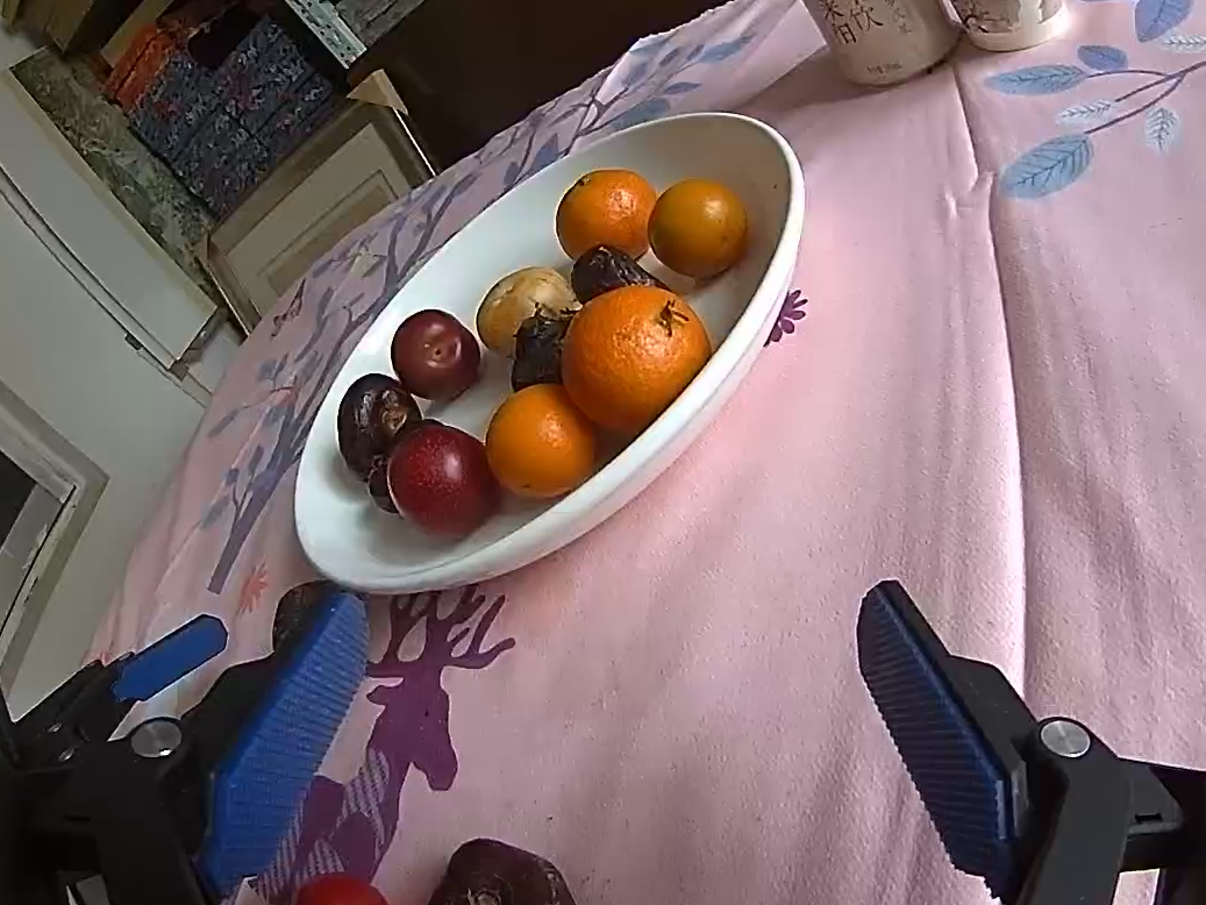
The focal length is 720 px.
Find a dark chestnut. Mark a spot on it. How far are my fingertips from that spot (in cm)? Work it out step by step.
Where the fingertips would meet: pixel (621, 599), depth ≈ 12.9 cm
Dark chestnut: pixel (375, 408), depth ≈ 29.1 cm
Forward = object depth - fingertip depth = 29.1 - 12.9 = 16.2 cm
Right of the fingertips ≈ -10.2 cm
Down from the fingertips ≈ -3.4 cm
Distance = √(forward² + right² + down²) = √(16.2² + (-10.2)² + (-3.4)²) = 19.4 cm
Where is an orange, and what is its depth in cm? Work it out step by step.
Position in the image: (633, 350)
Opposite edges: (577, 405), (680, 298)
Span in pixels = √((680 - 577)² + (405 - 298)²) = 149 px
Physical span ≈ 4.4 cm
Distance = focal length × physical span / span in pixels = 720 × 4.4 / 149 = 21.3 cm
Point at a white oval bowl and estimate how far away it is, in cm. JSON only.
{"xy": [355, 544], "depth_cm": 26.8}
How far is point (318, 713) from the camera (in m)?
0.09
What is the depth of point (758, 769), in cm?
14.5
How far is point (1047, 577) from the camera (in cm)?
13.2
